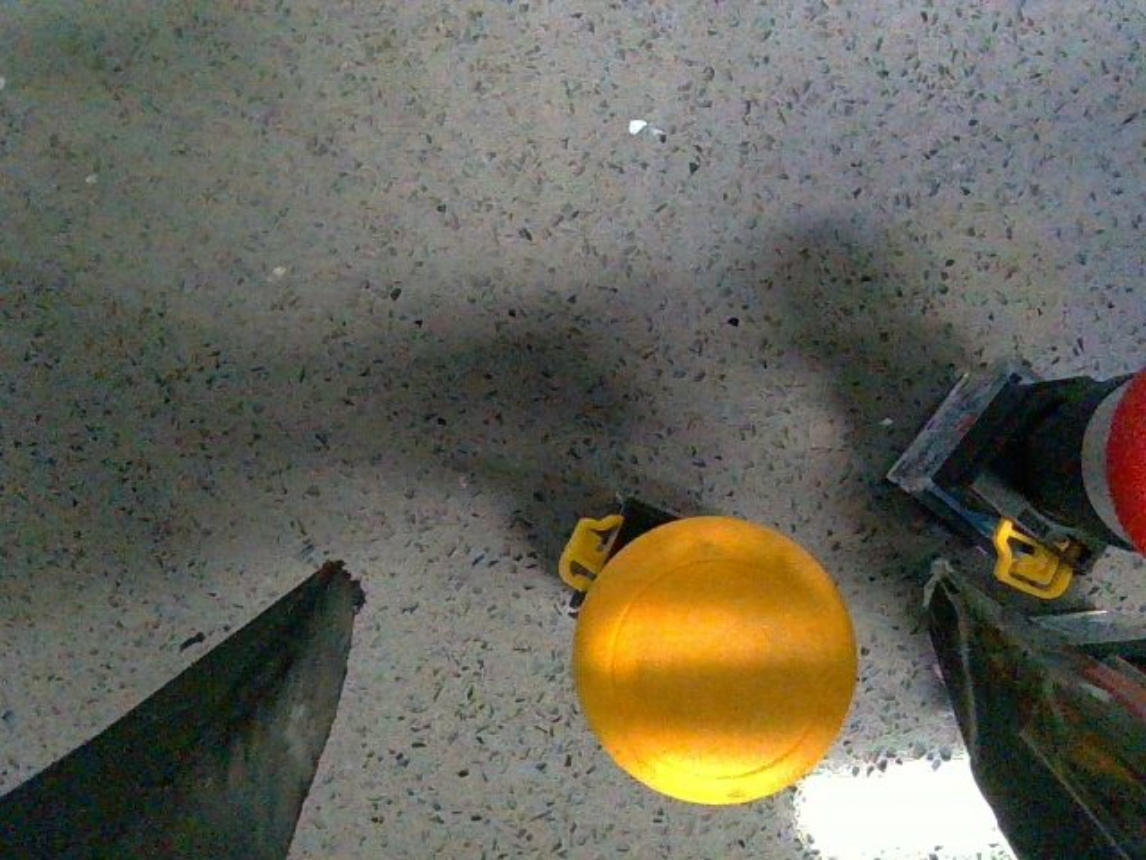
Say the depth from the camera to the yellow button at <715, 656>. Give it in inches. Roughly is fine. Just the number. 4
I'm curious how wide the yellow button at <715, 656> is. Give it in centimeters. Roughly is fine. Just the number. 4
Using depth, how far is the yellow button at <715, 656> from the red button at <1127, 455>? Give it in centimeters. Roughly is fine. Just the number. 6
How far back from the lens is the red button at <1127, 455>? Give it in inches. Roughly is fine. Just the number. 4
